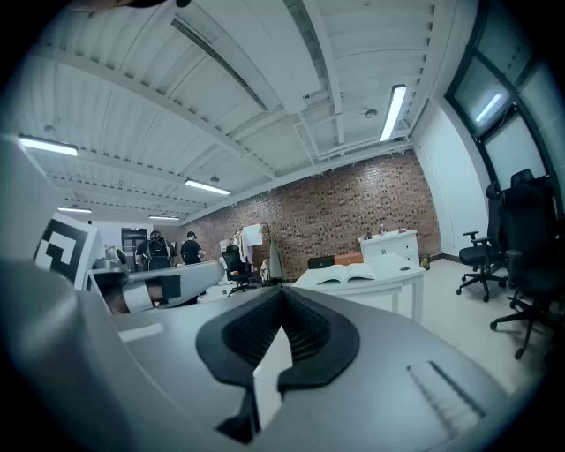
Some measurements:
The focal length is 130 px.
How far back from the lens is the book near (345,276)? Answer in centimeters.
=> 70.6 centimeters
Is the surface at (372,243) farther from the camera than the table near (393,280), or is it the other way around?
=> The surface at (372,243)
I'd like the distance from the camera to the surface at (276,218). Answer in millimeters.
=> 3277 millimeters
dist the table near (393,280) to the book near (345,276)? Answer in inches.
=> 10.3 inches
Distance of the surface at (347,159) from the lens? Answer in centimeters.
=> 253.3 centimeters
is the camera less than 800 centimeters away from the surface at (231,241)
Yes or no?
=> Yes
